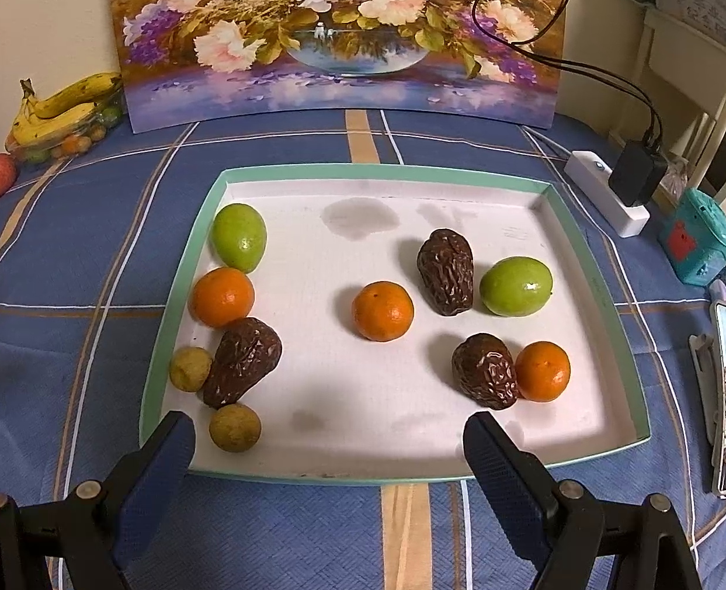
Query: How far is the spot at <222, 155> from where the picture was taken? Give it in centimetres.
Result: around 33.5 cm
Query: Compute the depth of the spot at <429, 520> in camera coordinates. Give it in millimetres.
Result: around 158 mm
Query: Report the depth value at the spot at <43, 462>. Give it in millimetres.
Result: around 144 mm
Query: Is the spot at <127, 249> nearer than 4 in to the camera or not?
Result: no
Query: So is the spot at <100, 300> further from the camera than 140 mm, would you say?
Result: yes
